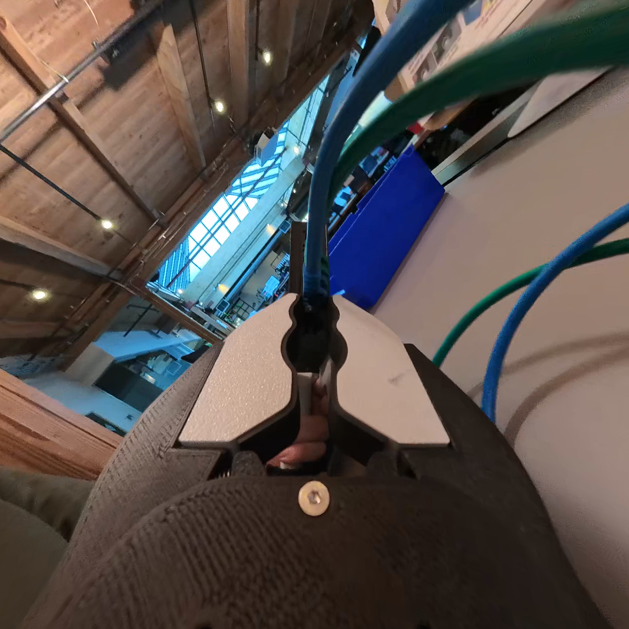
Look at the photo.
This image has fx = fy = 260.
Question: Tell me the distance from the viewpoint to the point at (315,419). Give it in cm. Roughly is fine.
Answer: Around 21 cm.

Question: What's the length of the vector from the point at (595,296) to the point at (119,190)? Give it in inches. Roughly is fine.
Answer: 197 in or so.

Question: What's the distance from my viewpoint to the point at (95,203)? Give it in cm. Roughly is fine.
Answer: That's 358 cm.

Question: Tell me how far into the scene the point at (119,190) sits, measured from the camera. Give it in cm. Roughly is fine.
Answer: I'd estimate 379 cm.

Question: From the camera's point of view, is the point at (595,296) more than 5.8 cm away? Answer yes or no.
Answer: yes

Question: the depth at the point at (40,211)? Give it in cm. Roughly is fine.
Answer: It's 298 cm away.

